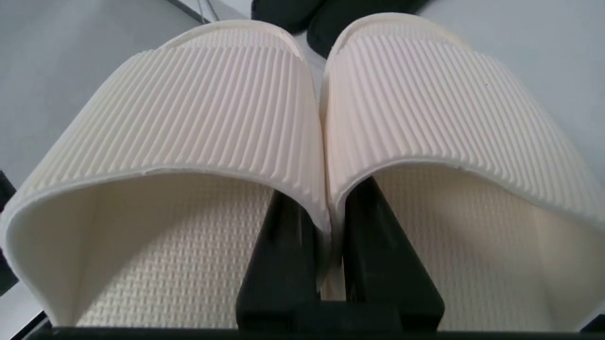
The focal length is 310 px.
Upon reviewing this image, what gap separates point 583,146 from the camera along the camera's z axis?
10.57 inches

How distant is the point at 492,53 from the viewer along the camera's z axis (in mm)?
311

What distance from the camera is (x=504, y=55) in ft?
1.012

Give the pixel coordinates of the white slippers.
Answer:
(236, 123)

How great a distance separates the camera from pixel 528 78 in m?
0.297
